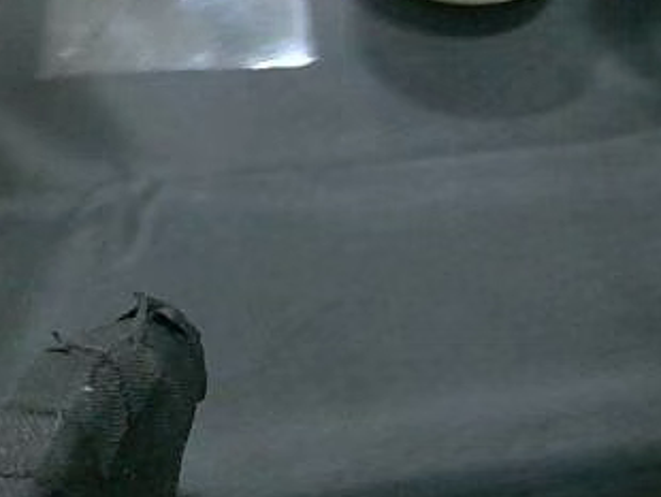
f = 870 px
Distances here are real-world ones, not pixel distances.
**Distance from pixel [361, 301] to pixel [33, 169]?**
Approximately 6.8 centimeters.

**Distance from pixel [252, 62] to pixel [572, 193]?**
Approximately 7.4 centimeters.

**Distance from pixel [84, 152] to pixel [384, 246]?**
Approximately 6.1 centimeters.

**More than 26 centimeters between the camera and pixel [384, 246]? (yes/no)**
no

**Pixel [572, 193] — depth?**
Roughly 17.2 centimeters.

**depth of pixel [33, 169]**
17.1 centimeters.

